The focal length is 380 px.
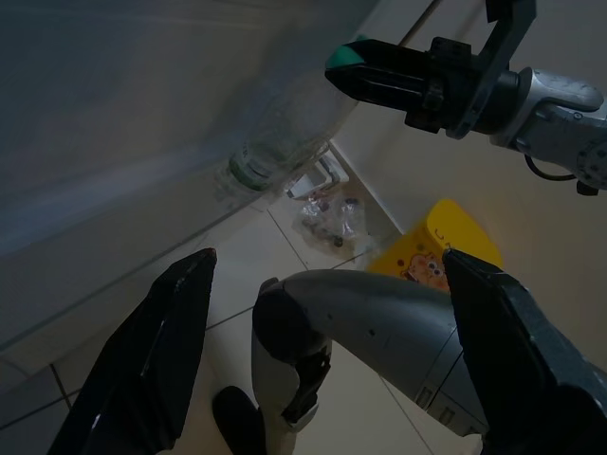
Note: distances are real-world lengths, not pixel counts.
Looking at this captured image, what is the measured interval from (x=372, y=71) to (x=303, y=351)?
27.2 centimetres

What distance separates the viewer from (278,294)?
389 mm

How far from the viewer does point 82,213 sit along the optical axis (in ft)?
1.028

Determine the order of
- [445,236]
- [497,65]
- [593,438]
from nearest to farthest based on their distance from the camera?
[593,438] → [497,65] → [445,236]

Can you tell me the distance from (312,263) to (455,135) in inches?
28.09

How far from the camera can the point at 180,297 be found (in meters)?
0.083

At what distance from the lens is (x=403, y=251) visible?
0.918 meters

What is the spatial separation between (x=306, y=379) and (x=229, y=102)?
0.986ft

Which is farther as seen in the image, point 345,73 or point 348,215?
point 348,215

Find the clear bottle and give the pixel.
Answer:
(285, 133)

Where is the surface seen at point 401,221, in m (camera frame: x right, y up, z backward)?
(0.299, 0.021, -1.155)

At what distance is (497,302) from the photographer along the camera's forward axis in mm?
79

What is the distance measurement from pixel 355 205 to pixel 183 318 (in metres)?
1.047

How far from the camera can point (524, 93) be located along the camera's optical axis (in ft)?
0.845

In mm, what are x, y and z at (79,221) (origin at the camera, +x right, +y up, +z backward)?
(-185, 6, -311)

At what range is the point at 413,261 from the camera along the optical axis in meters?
0.907

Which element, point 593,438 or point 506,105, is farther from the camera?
point 506,105

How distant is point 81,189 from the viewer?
31.2cm
